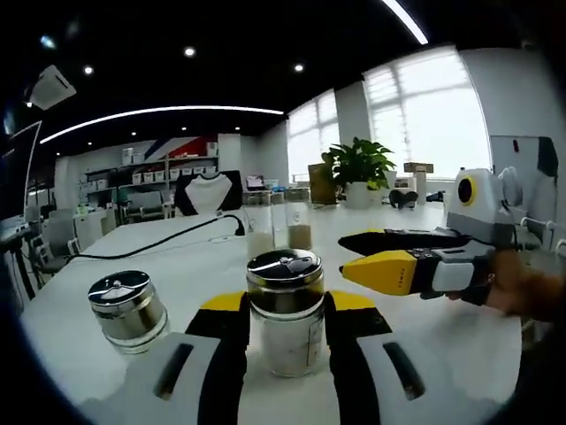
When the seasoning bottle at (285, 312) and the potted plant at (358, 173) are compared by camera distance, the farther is the potted plant.
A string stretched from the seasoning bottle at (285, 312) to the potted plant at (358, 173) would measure 0.9m.
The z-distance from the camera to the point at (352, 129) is 2.6m.
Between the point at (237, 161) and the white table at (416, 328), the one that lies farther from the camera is the point at (237, 161).
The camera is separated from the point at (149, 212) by 3.4m.
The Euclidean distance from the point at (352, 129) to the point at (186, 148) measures 4.3m.
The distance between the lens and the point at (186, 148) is 4.4m.
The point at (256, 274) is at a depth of 0.1m.
